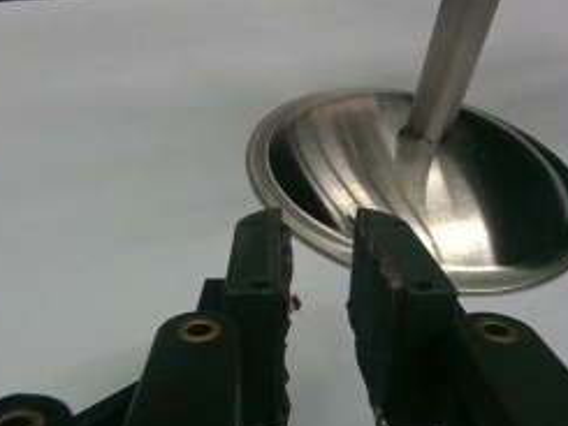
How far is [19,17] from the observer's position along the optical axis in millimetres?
319

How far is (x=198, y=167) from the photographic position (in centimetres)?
21.3

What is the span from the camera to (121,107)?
0.803 ft

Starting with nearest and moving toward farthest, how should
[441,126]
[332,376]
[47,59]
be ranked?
[332,376], [441,126], [47,59]

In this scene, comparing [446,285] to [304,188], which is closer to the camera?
[446,285]

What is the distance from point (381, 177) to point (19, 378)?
0.484 feet

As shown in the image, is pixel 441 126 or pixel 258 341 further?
pixel 441 126

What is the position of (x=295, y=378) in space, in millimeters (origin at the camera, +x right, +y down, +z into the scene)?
(3, 47, 140)

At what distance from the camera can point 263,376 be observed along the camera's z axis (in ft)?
0.249

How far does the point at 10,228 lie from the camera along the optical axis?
17.4cm

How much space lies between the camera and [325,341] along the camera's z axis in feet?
0.496

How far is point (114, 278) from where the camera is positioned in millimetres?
161

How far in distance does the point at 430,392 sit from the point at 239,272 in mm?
35

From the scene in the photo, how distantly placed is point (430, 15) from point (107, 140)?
28.7cm

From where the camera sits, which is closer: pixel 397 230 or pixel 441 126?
pixel 397 230

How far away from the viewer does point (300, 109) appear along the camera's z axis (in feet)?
0.815

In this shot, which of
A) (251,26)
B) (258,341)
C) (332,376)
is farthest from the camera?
(251,26)

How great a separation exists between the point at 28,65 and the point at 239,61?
0.380 ft

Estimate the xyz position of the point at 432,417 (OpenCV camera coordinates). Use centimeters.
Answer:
(2.3, 3.2, 7.7)

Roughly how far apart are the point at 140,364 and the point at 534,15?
1.422 feet

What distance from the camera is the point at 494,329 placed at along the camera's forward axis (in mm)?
71

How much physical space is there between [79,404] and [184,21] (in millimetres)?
276

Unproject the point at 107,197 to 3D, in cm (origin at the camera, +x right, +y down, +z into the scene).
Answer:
(-6.8, -0.6, 19.2)
